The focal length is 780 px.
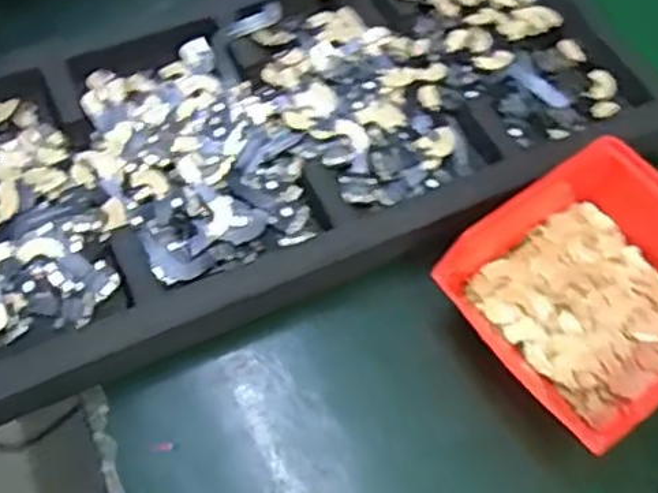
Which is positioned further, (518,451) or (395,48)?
(395,48)

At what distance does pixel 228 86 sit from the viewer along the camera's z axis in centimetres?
50.6

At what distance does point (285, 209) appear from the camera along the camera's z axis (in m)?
0.465

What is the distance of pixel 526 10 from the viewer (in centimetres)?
55.9

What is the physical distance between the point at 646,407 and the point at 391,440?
128 mm

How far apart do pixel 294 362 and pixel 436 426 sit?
84 mm

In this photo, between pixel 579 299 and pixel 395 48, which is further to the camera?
pixel 395 48

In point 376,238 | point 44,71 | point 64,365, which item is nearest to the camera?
point 64,365

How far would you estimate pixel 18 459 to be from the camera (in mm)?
1166

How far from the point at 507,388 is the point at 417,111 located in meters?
0.183

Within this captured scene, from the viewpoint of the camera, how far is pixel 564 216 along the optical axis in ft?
1.545

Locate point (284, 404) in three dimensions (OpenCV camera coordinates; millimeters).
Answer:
(-24, 84, 424)

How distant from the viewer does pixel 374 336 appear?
0.448 m

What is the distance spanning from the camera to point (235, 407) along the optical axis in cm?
41.8

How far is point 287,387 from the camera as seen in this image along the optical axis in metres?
0.429

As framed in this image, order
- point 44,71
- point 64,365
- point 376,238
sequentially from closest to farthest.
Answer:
1. point 64,365
2. point 376,238
3. point 44,71

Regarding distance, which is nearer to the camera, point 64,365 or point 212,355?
point 64,365

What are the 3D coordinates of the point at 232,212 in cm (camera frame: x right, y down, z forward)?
(-5.7, -2.0, 46.0)

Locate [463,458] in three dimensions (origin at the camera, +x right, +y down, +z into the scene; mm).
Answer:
(70, 110, 415)

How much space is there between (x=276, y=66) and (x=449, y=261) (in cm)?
19.0

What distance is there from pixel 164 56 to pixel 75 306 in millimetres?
182

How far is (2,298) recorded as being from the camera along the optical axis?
0.422m

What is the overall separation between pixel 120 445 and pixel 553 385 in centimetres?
22.8
